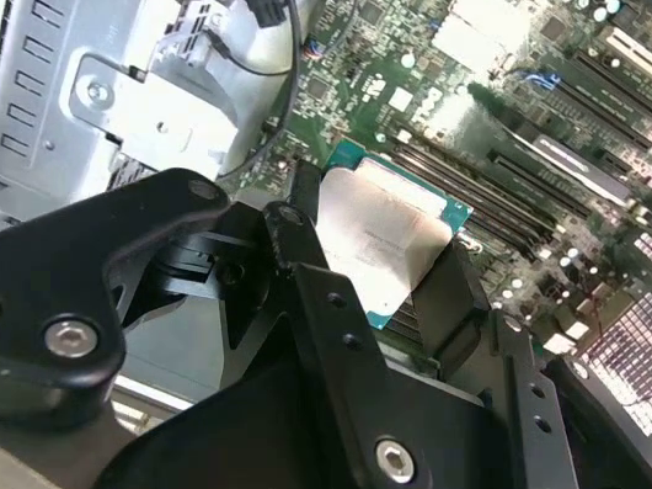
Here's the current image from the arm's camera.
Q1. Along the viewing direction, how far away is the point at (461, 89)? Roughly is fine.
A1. 329mm

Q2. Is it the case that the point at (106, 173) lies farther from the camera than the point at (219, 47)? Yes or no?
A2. no

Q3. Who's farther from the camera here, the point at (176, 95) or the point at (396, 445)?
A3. the point at (176, 95)

